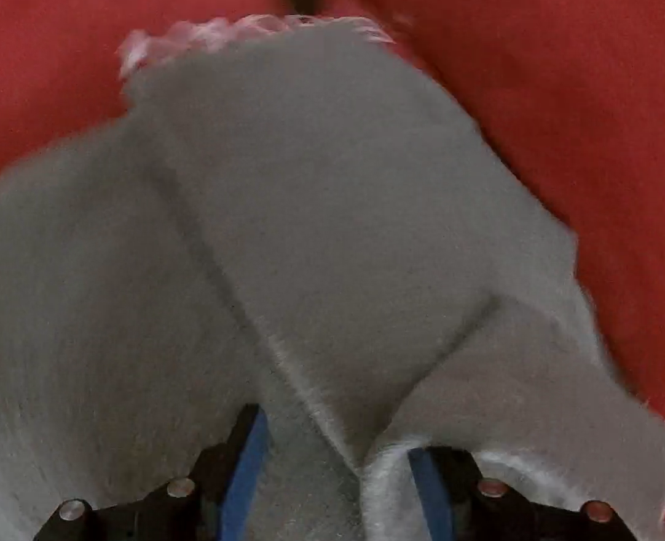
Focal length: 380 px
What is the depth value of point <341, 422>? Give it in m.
Roughly 0.118 m from the viewpoint.
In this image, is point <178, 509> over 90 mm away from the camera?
No.
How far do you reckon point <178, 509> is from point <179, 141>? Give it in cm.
Approximately 14.0 cm.
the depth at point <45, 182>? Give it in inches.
I'd estimate 5.1 in.
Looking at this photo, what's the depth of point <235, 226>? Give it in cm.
14.0 cm from the camera.
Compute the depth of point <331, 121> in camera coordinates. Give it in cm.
The depth is 16.6 cm.
